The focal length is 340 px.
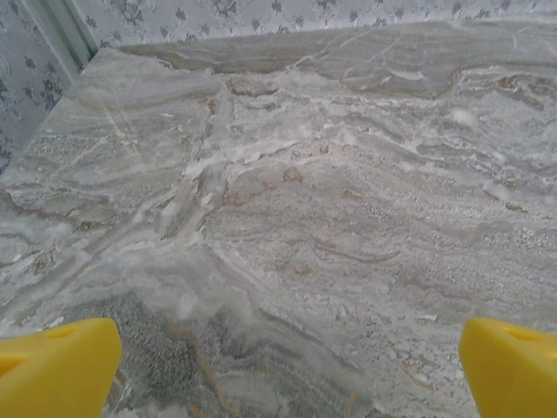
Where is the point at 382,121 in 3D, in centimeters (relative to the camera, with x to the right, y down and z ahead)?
(7.8, -6.9, 26.7)

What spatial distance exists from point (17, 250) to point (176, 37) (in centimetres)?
32.0

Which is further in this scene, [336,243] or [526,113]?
[526,113]

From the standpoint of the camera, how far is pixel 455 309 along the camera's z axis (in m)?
0.17

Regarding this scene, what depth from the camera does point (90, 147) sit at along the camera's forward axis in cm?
28.5

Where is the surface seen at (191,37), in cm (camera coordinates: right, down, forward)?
(-11.4, -21.6, 42.4)

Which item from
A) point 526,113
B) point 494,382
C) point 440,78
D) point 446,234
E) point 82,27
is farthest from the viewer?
point 82,27

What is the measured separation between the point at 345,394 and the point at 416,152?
0.17 m

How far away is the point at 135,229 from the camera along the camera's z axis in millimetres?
223

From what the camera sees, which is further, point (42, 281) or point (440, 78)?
point (440, 78)

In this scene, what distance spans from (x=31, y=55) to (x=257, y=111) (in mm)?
289

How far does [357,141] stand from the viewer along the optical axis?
25.5 centimetres

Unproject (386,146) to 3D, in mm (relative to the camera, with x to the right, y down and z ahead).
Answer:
(76, -46, 248)

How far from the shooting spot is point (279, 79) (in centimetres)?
32.1

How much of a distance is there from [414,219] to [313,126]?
0.11 metres

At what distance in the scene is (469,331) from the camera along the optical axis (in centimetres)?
8.6

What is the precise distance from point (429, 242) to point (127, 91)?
12.16 inches

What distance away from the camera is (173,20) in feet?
1.35

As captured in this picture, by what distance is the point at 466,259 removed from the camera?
0.610ft

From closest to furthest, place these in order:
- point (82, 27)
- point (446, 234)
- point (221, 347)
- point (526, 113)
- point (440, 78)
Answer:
1. point (221, 347)
2. point (446, 234)
3. point (526, 113)
4. point (440, 78)
5. point (82, 27)

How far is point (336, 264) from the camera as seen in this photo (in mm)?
192

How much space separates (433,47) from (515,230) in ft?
0.72

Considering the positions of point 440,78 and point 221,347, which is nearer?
point 221,347
